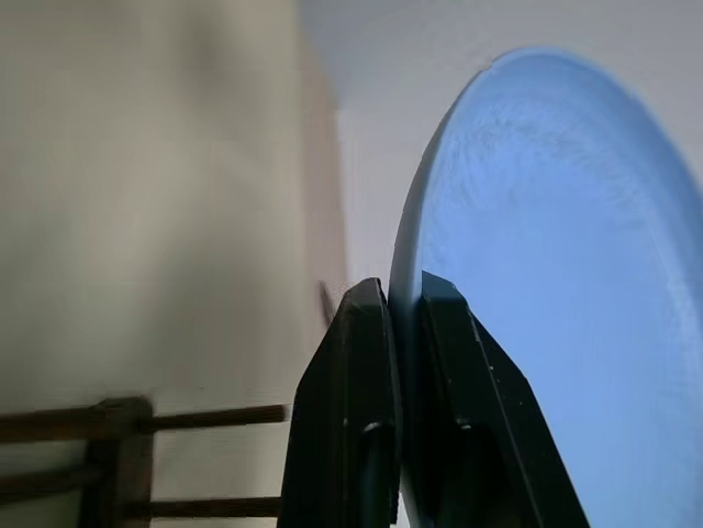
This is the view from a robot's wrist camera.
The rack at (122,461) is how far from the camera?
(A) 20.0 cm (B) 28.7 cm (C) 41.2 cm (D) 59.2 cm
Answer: A
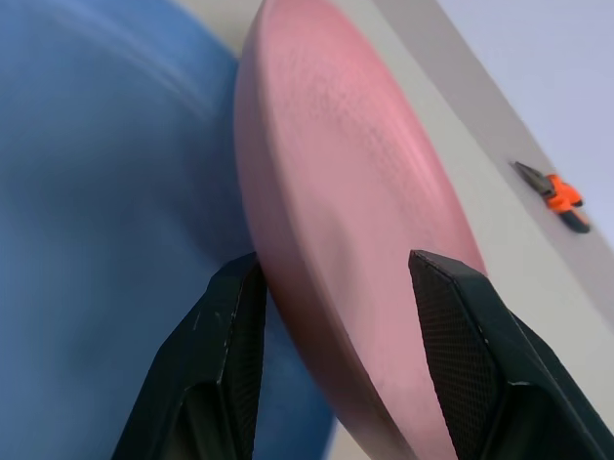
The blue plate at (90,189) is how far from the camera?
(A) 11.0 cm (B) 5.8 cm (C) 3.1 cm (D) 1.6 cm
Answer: A
